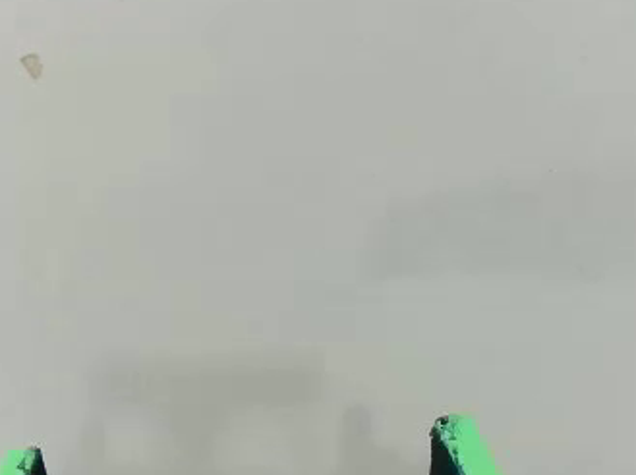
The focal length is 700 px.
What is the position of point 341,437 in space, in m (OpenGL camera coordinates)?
(0.009, -0.071, -0.241)

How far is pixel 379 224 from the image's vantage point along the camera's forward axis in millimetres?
251

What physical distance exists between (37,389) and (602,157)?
23.2cm

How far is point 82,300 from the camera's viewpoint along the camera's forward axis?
251mm

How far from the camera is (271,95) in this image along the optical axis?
260 millimetres

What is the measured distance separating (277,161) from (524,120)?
3.72 inches

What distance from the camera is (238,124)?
258 mm

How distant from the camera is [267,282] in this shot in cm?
25.0

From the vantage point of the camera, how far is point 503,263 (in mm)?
247

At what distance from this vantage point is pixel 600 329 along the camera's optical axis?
243mm

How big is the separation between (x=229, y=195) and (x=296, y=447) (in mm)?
94

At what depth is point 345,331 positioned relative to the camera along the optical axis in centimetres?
24.6

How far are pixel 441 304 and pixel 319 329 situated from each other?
0.145 ft

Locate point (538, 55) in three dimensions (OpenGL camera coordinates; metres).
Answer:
(0.086, 0.071, -0.258)

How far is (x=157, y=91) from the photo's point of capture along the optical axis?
262mm

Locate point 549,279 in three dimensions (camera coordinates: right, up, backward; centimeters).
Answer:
(8.5, -1.5, -24.6)

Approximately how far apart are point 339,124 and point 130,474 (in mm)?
151

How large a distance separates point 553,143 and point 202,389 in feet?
0.52
